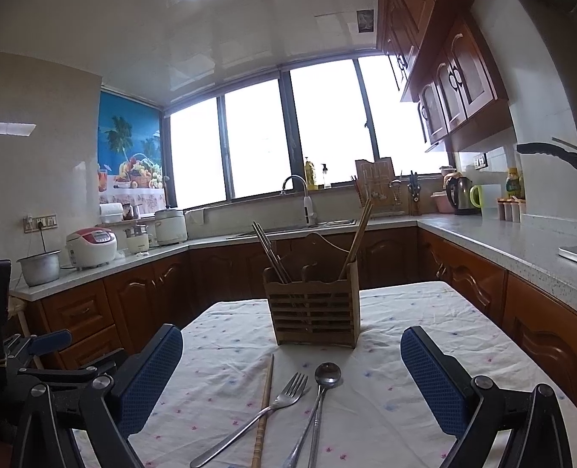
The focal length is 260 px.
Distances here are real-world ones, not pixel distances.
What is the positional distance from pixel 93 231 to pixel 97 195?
572 mm

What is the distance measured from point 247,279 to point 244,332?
43.24 inches

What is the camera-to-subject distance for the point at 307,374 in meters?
0.333

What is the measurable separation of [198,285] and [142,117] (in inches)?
69.15

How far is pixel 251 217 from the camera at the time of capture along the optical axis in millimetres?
2134

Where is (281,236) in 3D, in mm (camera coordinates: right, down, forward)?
(-41, 17, 1486)

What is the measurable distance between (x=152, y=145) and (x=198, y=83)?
0.762 meters

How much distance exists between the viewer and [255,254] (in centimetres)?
154.5

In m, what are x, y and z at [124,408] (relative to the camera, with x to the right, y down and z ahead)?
(-0.051, 0.052, 0.055)

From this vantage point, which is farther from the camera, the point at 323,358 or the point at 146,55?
the point at 146,55

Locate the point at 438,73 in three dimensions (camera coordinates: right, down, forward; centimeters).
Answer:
(81.6, -90.3, 107.5)

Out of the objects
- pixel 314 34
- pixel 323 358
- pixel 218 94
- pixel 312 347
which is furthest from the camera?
pixel 218 94

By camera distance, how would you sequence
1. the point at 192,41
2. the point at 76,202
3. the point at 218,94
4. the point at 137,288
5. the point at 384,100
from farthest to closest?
1. the point at 218,94
2. the point at 384,100
3. the point at 192,41
4. the point at 76,202
5. the point at 137,288

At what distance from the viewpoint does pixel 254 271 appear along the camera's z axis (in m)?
1.564

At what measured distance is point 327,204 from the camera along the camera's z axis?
194.2cm

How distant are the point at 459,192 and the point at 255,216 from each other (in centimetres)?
152.1

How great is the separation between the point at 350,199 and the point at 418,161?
2.225 ft

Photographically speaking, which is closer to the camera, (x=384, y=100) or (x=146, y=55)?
(x=146, y=55)

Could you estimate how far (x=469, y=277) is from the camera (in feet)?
2.003

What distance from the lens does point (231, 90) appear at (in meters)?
2.215

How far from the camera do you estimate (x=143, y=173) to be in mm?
2129

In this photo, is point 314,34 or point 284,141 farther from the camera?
point 284,141

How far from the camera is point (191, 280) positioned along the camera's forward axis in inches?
65.39
